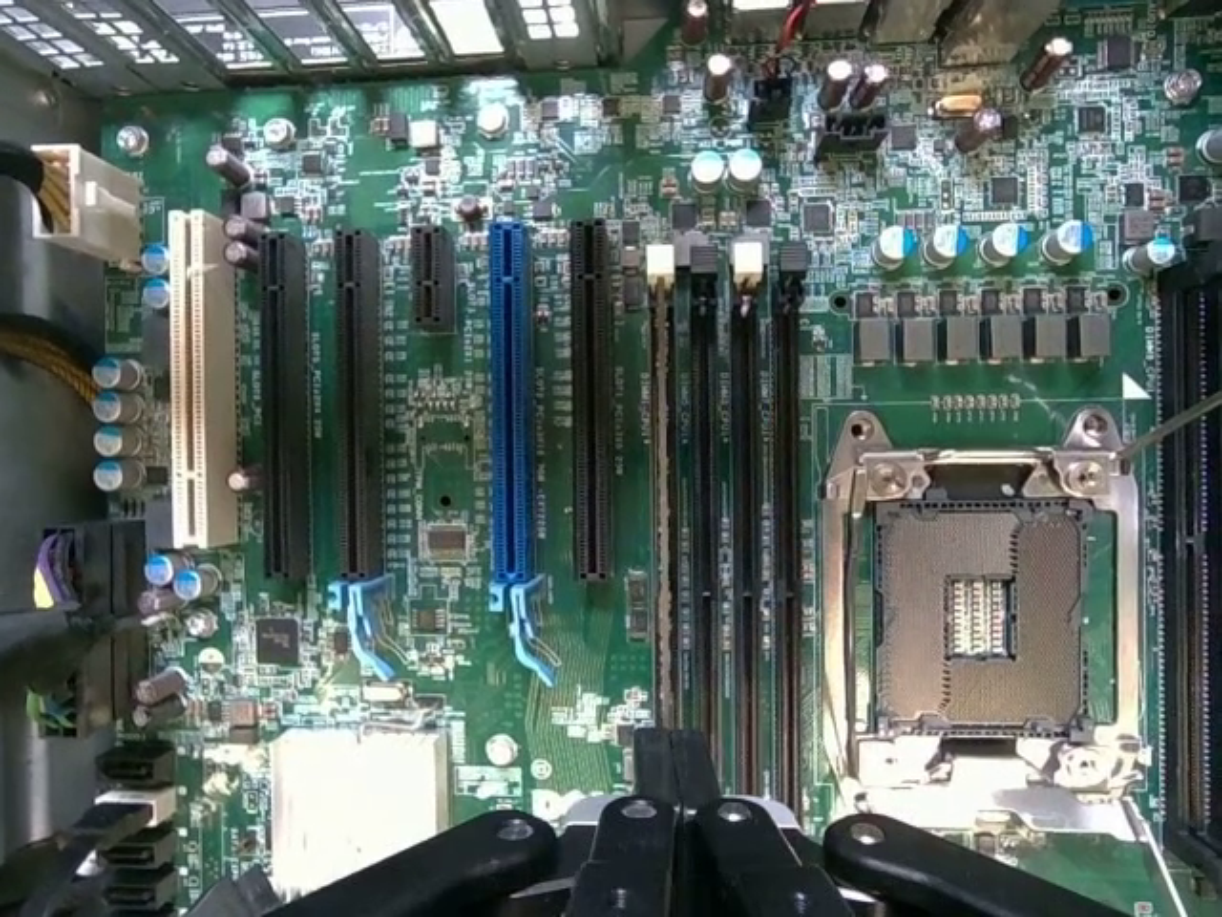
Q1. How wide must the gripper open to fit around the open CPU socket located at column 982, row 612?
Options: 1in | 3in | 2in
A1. 3in

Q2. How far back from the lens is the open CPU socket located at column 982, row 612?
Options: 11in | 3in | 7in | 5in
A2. 7in

